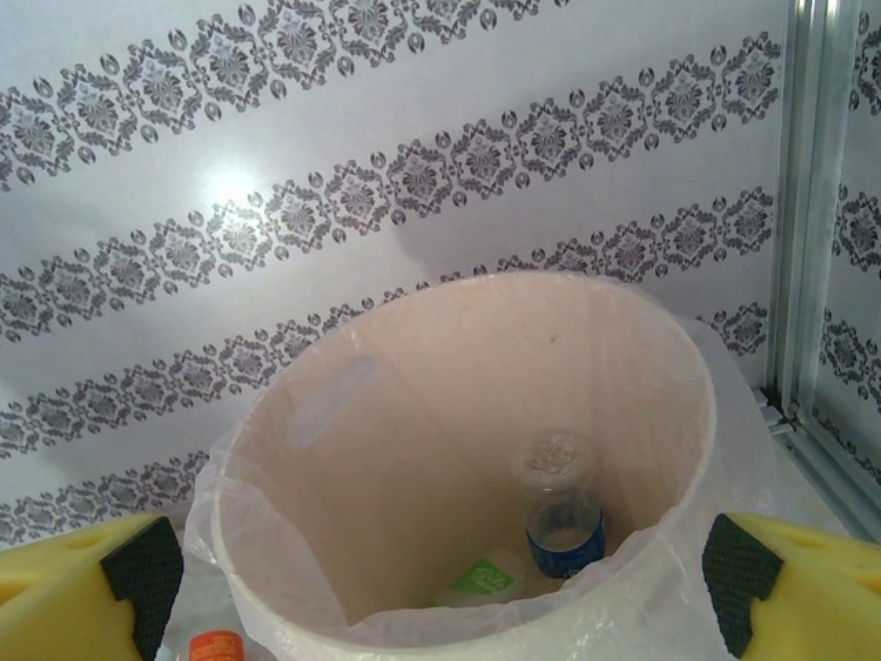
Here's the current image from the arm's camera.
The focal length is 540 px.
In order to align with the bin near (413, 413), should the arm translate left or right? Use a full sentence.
To bring the tool in line with the bin near (413, 413), nudge it left.
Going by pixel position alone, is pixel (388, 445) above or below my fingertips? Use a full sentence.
In the photo, pixel (388, 445) is above the fingertips.
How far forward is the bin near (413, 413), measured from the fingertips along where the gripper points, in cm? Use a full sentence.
Measured along the approach axis, the fingertips are short of the bin near (413, 413) by 29.3 cm.
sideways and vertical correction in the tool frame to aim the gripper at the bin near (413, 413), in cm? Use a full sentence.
The in-plane displacement from the gripper axis to the bin near (413, 413) amounts to 2.1 cm left and 17.1 cm down.
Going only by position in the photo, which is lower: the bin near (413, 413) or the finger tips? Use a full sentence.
The finger tips are lower in the photo.
